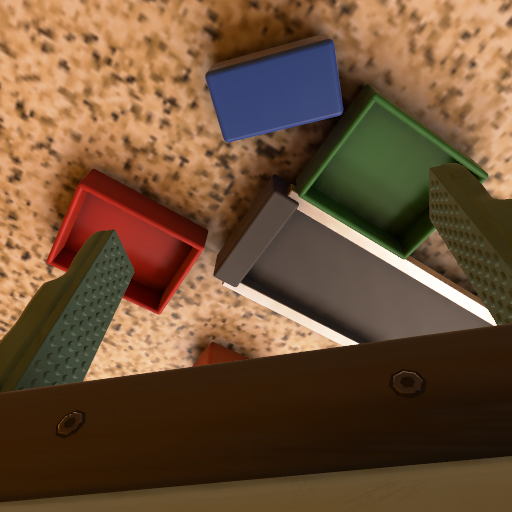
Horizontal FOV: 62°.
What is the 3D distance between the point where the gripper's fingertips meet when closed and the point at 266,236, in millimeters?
127

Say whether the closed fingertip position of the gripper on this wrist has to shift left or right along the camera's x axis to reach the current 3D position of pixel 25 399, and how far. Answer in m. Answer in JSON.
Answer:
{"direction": "left", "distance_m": 0.044}

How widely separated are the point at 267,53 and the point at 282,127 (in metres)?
0.039

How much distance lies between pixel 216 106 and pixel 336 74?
0.219ft

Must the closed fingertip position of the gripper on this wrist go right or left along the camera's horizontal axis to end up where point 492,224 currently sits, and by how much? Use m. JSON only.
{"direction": "right", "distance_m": 0.054}

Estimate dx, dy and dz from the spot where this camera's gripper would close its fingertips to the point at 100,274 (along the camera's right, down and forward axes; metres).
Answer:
(-0.056, 0.018, -0.012)

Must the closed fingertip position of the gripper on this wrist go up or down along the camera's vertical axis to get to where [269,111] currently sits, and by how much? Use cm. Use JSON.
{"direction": "up", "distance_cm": 6.9}

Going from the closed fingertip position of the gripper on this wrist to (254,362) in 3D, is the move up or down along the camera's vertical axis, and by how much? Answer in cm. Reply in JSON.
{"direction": "down", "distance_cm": 2.9}

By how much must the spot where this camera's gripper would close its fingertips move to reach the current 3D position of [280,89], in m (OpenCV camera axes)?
(0.009, -0.078, 0.076)

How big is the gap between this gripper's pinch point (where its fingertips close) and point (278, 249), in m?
0.148

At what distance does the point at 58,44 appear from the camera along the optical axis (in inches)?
9.65

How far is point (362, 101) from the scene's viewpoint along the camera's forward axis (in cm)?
24.0

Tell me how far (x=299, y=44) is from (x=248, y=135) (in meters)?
0.054

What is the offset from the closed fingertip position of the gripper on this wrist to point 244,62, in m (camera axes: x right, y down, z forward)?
(-0.011, -0.090, 0.070)

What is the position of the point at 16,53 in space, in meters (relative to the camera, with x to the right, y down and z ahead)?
(-0.141, -0.119, 0.249)

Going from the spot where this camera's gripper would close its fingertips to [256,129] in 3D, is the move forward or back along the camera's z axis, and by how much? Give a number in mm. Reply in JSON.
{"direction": "forward", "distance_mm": 88}

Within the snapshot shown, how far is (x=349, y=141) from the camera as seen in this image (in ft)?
0.871

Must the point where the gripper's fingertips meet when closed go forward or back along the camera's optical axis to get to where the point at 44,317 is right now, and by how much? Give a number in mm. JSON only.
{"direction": "back", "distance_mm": 37}

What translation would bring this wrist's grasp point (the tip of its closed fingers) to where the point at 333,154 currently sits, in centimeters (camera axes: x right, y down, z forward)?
(4.1, -4.8, 9.7)

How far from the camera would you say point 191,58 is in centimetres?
24.7
